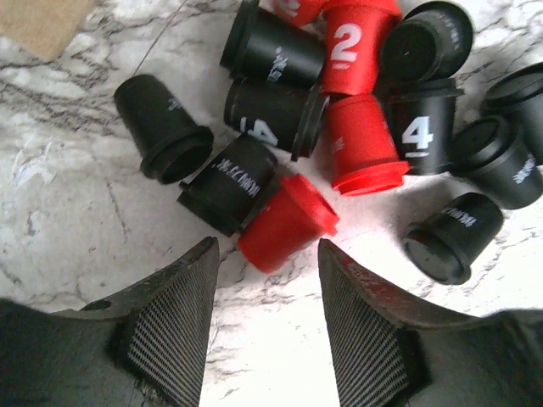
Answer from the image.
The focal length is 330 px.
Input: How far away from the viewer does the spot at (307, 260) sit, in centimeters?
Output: roughly 18 cm
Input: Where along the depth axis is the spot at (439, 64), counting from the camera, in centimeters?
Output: roughly 14 cm
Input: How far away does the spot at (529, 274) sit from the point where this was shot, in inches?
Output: roughly 7 in
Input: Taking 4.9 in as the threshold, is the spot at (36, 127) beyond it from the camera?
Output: yes
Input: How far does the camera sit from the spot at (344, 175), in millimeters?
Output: roughly 148 mm
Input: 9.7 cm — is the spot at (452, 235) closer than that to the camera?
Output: no
